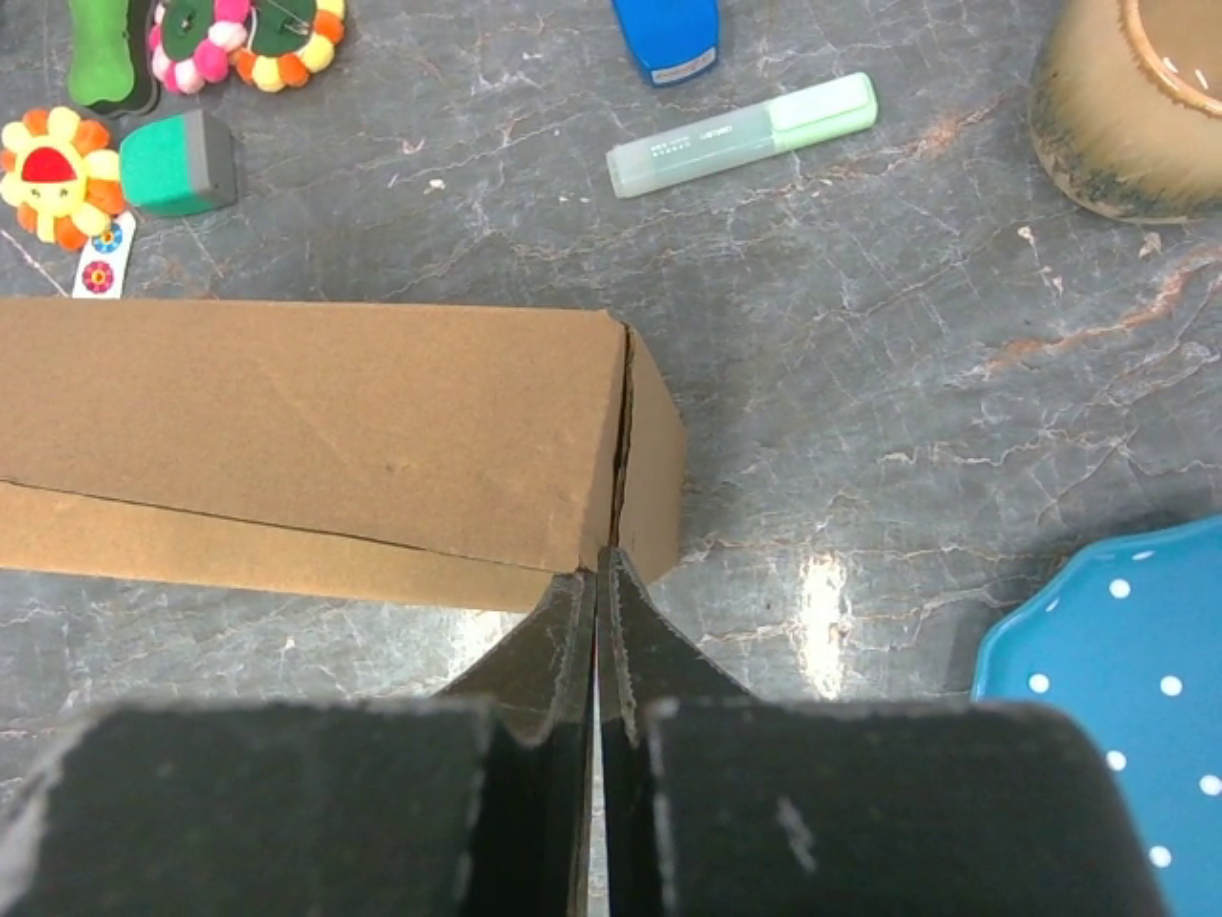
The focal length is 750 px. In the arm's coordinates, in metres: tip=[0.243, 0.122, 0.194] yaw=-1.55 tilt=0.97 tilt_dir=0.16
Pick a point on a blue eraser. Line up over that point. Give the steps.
Blue eraser: at (669, 33)
Spot straight below the gripper: (682, 544)
Offset right in the image ≈ -0.001 m
Offset up in the image ≈ 0.223 m
Image right, in the arm's axes = (cos(yaw), sin(yaw)) = (cos(-1.55), sin(-1.55)) = (0.021, -1.000)
Image up, in the arm's axes = (-sin(yaw), cos(yaw)) = (1.000, 0.021)
Move = offset right × image right + offset up × image up = -0.001 × (0.021, -1.000) + 0.223 × (1.000, 0.021) = (0.223, 0.006) m
New position = tip + move = (0.243, 0.122) + (0.223, 0.006) = (0.466, 0.128) m
Distance to move = √(0.223² + 0.006²) = 0.223 m
Already lined up (within 0.02 m)? 0.223 ≥ 0.02, so no
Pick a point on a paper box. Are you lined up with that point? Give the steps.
Paper box: at (396, 453)
Spot straight below the gripper: (682, 544)
Offset right in the image ≈ -0.048 m
Offset up in the image ≈ 0.024 m
Image right, in the arm's axes = (cos(yaw), sin(yaw)) = (cos(-1.55), sin(-1.55)) = (0.021, -1.000)
Image up, in the arm's axes = (-sin(yaw), cos(yaw)) = (1.000, 0.021)
Move = offset right × image right + offset up × image up = -0.048 × (0.021, -1.000) + 0.024 × (1.000, 0.021) = (0.023, 0.049) m
New position = tip + move = (0.243, 0.122) + (0.023, 0.049) = (0.266, 0.171) m
Distance to move = √(0.023² + 0.049²) = 0.054 m
Lined up (within 0.02 m)? 0.054 ≥ 0.02, so no
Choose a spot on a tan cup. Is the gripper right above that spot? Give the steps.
Tan cup: at (1127, 85)
Spot straight below the gripper: (682, 544)
Offset right in the image ≈ 0.150 m
Offset up in the image ≈ 0.145 m
Image right, in the arm's axes = (cos(yaw), sin(yaw)) = (cos(-1.55), sin(-1.55)) = (0.021, -1.000)
Image up, in the arm's axes = (-sin(yaw), cos(yaw)) = (1.000, 0.021)
Move = offset right × image right + offset up × image up = 0.150 × (0.021, -1.000) + 0.145 × (1.000, 0.021) = (0.148, -0.147) m
New position = tip + move = (0.243, 0.122) + (0.148, -0.147) = (0.391, -0.025) m
Distance to move = √(0.148² + (-0.147)²) = 0.209 m
Lined up (within 0.02 m)? 0.209 ≥ 0.02, so no
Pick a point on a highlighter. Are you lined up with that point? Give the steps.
Highlighter: at (821, 113)
Spot straight below the gripper: (682, 544)
Offset right in the image ≈ 0.063 m
Offset up in the image ≈ 0.182 m
Image right, in the arm's axes = (cos(yaw), sin(yaw)) = (cos(-1.55), sin(-1.55)) = (0.021, -1.000)
Image up, in the arm's axes = (-sin(yaw), cos(yaw)) = (1.000, 0.021)
Move = offset right × image right + offset up × image up = 0.063 × (0.021, -1.000) + 0.182 × (1.000, 0.021) = (0.183, -0.059) m
New position = tip + move = (0.243, 0.122) + (0.183, -0.059) = (0.426, 0.063) m
Distance to move = √(0.183² + (-0.059)²) = 0.192 m
Lined up (within 0.02 m)? 0.192 ≥ 0.02, so no
